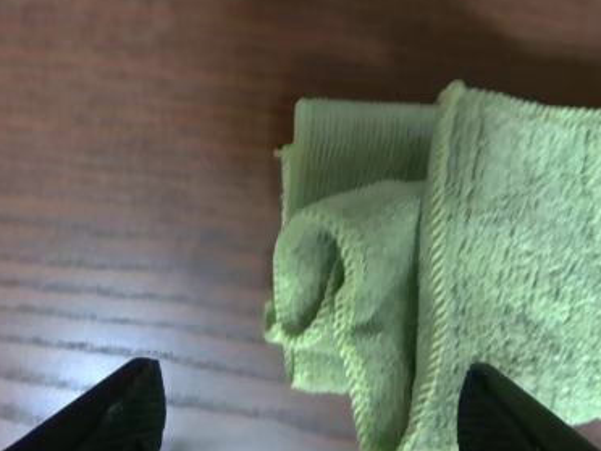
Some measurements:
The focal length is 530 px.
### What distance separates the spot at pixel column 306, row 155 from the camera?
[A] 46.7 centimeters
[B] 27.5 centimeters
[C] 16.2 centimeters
C

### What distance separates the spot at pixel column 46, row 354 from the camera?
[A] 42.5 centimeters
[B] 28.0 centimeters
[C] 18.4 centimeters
C

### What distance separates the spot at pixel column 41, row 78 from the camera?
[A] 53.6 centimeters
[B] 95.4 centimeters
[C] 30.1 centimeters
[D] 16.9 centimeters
D

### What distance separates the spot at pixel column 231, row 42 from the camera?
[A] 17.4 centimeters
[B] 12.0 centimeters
A

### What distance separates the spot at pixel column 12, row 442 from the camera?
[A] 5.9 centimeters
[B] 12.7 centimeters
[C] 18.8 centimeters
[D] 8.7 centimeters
C

